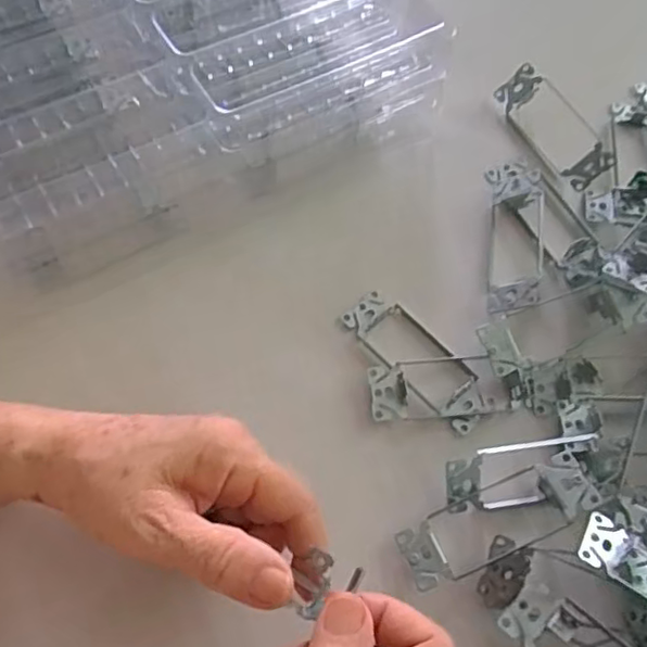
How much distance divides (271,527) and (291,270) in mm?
180

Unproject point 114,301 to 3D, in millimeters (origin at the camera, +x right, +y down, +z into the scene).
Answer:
(-133, -14, 414)

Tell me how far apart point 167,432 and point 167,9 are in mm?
291

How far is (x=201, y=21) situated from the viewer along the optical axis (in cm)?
43.6

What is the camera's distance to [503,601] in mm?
340

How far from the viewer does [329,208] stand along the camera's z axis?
44.6 cm

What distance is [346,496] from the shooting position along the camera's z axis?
368 mm

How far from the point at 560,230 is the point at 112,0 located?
343mm

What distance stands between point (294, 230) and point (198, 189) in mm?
71

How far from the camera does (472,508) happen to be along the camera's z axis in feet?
1.214

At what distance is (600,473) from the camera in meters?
0.370

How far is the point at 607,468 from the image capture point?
0.369m

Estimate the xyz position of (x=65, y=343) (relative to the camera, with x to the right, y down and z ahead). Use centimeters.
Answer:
(-15.8, 1.2, 39.8)

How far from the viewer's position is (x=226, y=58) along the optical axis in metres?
0.419

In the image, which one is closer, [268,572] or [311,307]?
[268,572]

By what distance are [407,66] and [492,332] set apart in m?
0.184

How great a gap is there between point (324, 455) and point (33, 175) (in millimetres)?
233

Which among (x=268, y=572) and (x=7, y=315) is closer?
(x=268, y=572)

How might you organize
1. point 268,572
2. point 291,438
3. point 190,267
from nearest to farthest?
point 268,572
point 291,438
point 190,267

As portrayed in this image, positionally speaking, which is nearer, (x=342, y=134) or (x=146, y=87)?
(x=146, y=87)

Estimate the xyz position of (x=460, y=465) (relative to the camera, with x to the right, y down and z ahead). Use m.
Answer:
(0.075, 0.078, 0.357)

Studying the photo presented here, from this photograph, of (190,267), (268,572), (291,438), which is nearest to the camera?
(268,572)

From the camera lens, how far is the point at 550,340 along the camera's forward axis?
41.6cm
